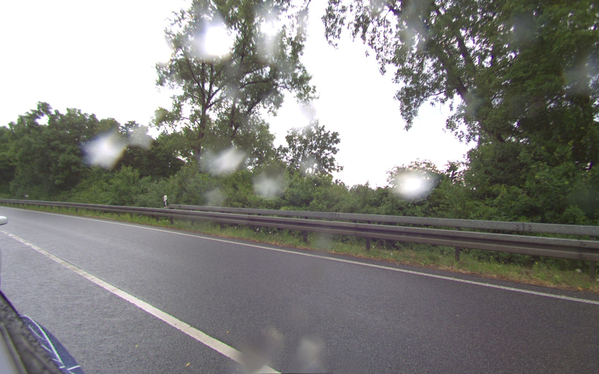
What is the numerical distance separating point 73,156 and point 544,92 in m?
36.8

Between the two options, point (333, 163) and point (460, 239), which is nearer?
point (460, 239)

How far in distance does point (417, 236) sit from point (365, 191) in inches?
129

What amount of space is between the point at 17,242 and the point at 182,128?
84.1 feet

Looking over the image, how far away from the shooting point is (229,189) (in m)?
14.8

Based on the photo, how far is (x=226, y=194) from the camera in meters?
13.3

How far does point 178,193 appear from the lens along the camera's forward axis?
16.9 meters

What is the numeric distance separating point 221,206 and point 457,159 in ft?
30.9

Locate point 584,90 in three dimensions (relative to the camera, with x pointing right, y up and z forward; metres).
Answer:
(6.30, 2.02, 6.76)

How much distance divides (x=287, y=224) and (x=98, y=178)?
1050 inches

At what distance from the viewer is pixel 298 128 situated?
39.7m

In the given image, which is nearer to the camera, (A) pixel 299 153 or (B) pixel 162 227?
(B) pixel 162 227

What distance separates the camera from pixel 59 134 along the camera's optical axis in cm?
3203

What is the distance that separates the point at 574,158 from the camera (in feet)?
22.9

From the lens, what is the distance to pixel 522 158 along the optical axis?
8741 mm

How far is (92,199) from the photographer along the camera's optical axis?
23.2 meters

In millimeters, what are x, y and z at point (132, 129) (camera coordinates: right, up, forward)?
(-16144, 5492, 30973)

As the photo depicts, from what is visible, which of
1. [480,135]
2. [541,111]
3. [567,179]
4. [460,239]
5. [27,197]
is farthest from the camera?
[27,197]

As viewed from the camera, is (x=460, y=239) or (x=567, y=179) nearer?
(x=460, y=239)

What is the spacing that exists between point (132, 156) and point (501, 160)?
27.5 metres

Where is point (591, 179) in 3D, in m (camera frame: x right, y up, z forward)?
(5.78, 0.13, 6.08)

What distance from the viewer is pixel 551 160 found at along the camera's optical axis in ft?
25.7

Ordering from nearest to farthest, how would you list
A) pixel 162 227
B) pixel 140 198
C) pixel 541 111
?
1. pixel 541 111
2. pixel 162 227
3. pixel 140 198
